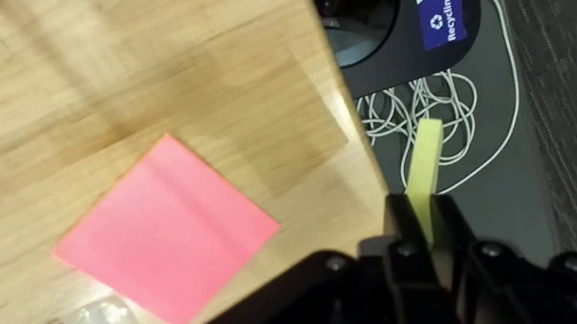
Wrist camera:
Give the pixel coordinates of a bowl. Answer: not in frame
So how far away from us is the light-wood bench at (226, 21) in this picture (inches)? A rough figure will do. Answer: 9
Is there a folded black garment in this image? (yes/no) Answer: no
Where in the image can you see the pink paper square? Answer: (166, 231)
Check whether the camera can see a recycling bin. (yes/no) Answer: yes
